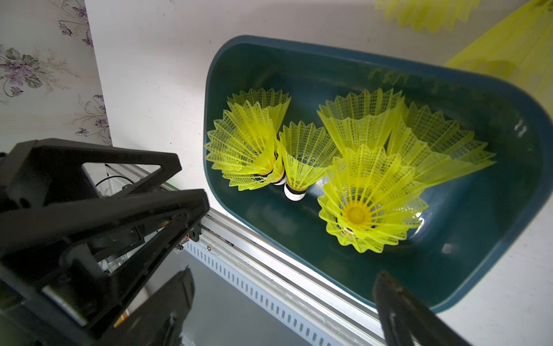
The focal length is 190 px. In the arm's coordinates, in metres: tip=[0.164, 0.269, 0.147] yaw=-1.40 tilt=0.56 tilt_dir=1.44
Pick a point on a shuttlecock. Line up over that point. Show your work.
Shuttlecock: at (298, 148)
Where the gripper would land: (326, 213)
Offset right in the picture ≈ -0.048 m
Offset up in the picture ≈ 0.037 m
Picture right, in the arm's axes = (cos(yaw), sin(yaw)) = (cos(-1.40), sin(-1.40)) = (0.170, -0.985)
Picture up, in the arm's axes = (-sin(yaw), cos(yaw)) = (0.985, 0.170)
Move = offset right × picture right + offset up × picture up = -0.048 × (0.170, -0.985) + 0.037 × (0.985, 0.170) = (0.028, 0.054) m
Target = tip + move = (0.164, 0.269) + (0.028, 0.054) = (0.192, 0.323) m
Distance to move = √(0.028² + 0.054²) = 0.061 m
Lined up before the move (within 0.02 m)? 0.061 ≥ 0.02, so no
